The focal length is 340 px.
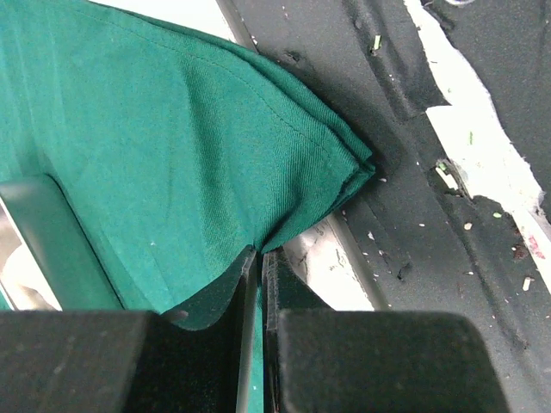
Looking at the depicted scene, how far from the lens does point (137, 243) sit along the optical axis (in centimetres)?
24.8

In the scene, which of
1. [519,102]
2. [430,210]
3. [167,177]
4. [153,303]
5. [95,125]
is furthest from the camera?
[153,303]

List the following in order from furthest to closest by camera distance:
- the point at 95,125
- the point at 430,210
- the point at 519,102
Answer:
the point at 95,125
the point at 430,210
the point at 519,102

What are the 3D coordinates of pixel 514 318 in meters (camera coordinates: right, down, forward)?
(0.085, 0.039, 0.120)

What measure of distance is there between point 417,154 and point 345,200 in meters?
0.032

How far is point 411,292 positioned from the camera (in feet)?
0.457

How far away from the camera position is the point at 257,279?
0.430ft

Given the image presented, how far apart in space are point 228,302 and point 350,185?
0.070 metres

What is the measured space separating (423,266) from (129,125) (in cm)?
18.1

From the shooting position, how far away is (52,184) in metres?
0.290

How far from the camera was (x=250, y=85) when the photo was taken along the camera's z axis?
14.3cm

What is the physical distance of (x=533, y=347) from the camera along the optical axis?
0.391ft

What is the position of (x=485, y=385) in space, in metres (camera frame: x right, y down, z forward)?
(0.018, 0.015, 0.029)

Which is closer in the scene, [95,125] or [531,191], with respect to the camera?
[531,191]

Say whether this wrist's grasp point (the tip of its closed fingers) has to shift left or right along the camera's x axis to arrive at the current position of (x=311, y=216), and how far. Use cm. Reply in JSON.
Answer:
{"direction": "right", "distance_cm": 2.1}

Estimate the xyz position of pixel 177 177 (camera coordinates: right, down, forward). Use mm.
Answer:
(-58, -19, 193)

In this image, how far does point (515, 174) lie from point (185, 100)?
0.142 metres

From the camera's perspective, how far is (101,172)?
243 mm

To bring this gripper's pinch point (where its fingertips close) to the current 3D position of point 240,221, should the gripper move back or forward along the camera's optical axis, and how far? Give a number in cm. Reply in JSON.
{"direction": "forward", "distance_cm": 2.5}

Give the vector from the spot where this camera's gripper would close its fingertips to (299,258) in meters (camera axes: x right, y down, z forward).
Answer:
(0.017, 0.005, 0.018)

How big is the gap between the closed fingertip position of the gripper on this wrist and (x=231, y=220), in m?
0.036

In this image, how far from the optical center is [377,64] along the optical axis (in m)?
0.118

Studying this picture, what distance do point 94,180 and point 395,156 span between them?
223 millimetres

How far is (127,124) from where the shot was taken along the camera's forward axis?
0.673ft

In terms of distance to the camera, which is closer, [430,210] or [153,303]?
[430,210]

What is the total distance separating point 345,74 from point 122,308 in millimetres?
278
